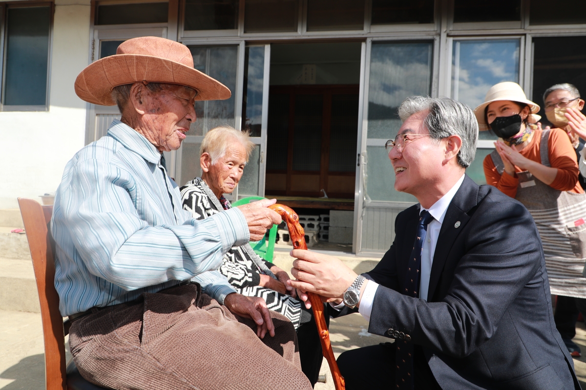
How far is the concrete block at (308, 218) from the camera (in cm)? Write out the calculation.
Endpoints: (299, 217), (319, 218)
Actual span ≈ 39.3 cm
Span in the image = √((319 − 299)² + (218 − 217)²) = 20 px
Focal length ≈ 380 px
Distance = focal length × actual span ÷ span in the image = 380 × 39.3 ÷ 20 = 746.7 cm
